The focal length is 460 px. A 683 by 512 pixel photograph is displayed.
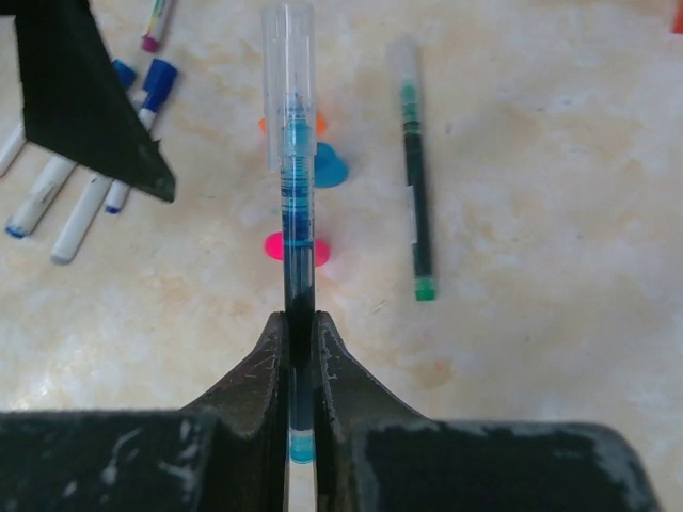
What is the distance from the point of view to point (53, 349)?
0.30 metres

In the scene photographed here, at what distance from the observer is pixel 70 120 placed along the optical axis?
18.4 cm

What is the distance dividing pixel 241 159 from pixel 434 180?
0.379 feet

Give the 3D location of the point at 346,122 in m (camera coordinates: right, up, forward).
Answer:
(0.002, 0.075, 0.261)

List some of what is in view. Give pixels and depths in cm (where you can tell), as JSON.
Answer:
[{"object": "table", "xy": [558, 213], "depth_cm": 22.5}, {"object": "clear cap", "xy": [288, 64]}]

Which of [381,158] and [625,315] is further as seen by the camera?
[381,158]

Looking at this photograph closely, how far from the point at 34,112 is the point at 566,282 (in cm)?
24.9

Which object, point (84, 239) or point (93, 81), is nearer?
point (93, 81)

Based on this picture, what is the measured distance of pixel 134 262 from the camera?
290 millimetres

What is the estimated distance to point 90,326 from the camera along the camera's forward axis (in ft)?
0.97

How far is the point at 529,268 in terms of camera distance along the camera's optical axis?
0.742 feet

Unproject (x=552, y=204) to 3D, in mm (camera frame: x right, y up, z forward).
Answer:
(101, 25, 227)

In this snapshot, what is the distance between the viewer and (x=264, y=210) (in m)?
0.27

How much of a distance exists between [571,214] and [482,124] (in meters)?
0.06

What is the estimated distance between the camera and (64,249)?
0.30 meters

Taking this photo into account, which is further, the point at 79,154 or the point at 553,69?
the point at 553,69

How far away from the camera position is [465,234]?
0.775ft

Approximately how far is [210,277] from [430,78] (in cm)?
16.8
